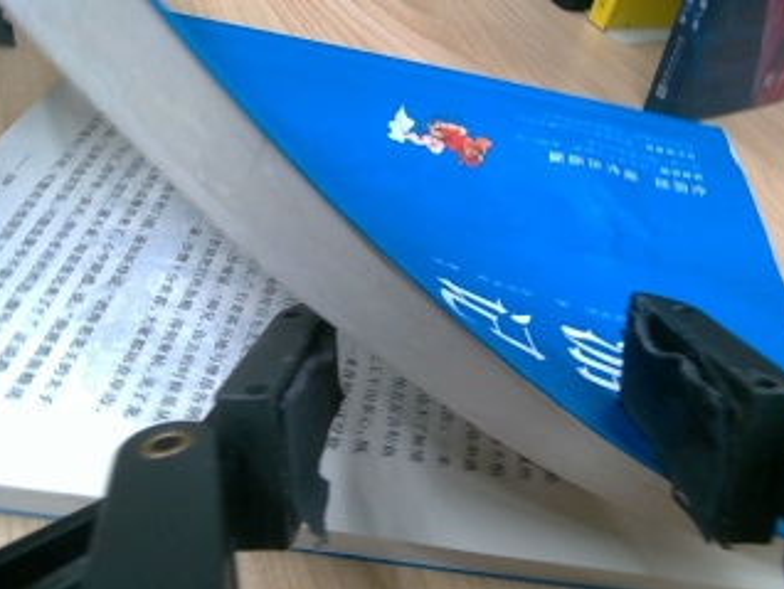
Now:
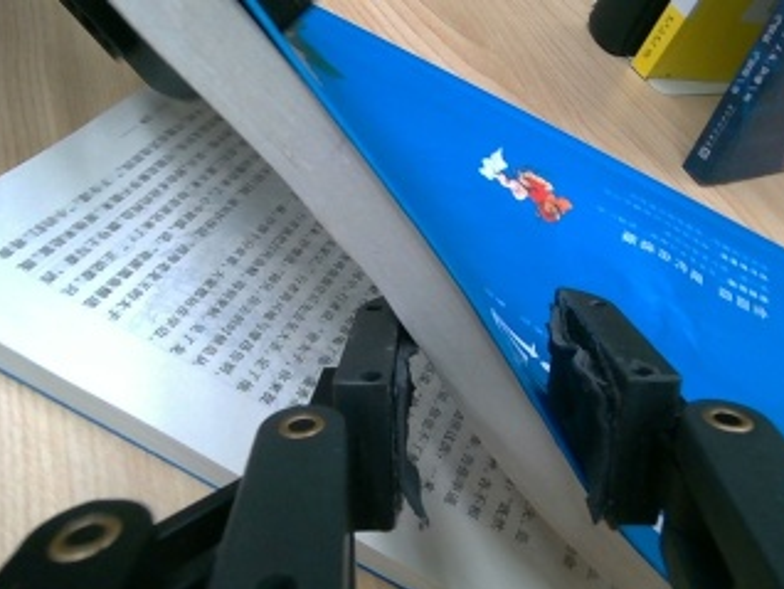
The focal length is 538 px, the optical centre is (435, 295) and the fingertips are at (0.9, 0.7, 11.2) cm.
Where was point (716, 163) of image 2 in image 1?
[675, 101]
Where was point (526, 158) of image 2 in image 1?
[432, 109]
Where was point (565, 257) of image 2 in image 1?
[498, 196]
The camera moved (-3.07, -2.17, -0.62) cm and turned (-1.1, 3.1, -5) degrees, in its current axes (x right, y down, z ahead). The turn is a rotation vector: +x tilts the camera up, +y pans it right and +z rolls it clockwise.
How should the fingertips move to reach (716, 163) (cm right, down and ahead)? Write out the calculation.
In image 1: (675, 101)
Lens distortion: small
Corrected for the turn = (675, 101) rotated by (1.1, -3.1, 5) degrees = (658, 114)
Disparity in x = 658 - 716 = -58 px
Pixels from centre = 658 - 435 = 223 px
Depth = (focal length × move right - pixels from centre × move ahead) / disparity = (538 × (-3.07) - 223 × (-0.62)) / (-58) = (-1651.66 - (-138.26)) / (-58) = -1513.4 / (-58) = 26.1 cm
Right of the camera = (x - centre x) × depth / focal length = (716 - 435) × 26.1 / 538 = 13.6 cm
Down from the camera = (y - centre y) × depth / focal length = (163 - 295) × 26.1 / 538 = -6.4 cm
Offset = (right, down, depth) - fingertips = (13.6, -6.4, 26.1) - (0.9, 0.7, 11.2) = (12.7, -7.1, 14.9) cm
Between the fingers? no
